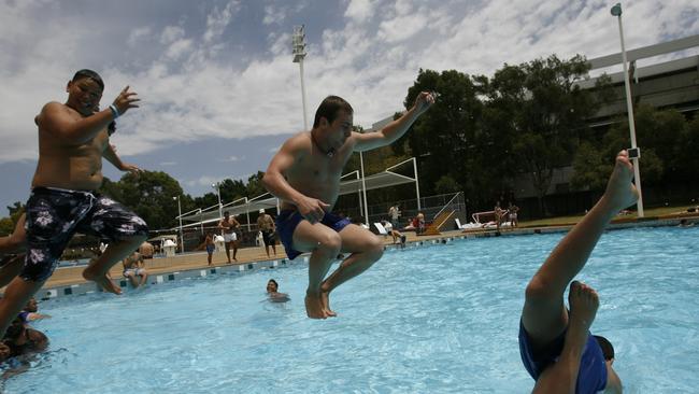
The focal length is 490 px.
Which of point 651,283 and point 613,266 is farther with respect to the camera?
point 613,266

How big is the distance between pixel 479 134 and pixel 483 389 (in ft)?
114

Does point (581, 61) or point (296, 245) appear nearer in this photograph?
point (296, 245)

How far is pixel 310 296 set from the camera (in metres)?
3.65

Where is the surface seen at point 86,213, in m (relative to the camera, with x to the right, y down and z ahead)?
(-1.80, 0.11, 3.38)

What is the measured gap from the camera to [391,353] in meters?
6.84

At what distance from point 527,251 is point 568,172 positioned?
25.3 m

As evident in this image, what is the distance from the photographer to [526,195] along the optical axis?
4081 centimetres

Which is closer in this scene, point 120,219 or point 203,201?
point 120,219

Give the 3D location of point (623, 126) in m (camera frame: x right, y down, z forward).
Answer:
(18.54, -4.77, 33.41)

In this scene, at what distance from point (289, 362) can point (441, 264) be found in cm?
1021

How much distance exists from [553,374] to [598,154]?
3424 centimetres

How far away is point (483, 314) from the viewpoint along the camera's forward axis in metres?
8.77

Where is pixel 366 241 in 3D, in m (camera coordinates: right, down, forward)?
(0.13, 0.33, 3.70)

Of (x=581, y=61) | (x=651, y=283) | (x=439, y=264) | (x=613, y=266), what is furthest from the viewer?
(x=581, y=61)

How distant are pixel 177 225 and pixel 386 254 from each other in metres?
49.1

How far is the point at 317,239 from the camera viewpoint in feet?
11.2

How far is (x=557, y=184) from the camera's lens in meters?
39.8

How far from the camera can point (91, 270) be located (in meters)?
3.60

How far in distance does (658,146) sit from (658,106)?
8067mm

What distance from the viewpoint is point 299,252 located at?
3.92 metres

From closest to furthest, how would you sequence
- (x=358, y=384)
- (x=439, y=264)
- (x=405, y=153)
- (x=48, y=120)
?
1. (x=48, y=120)
2. (x=358, y=384)
3. (x=439, y=264)
4. (x=405, y=153)

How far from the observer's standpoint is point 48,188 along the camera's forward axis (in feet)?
10.6
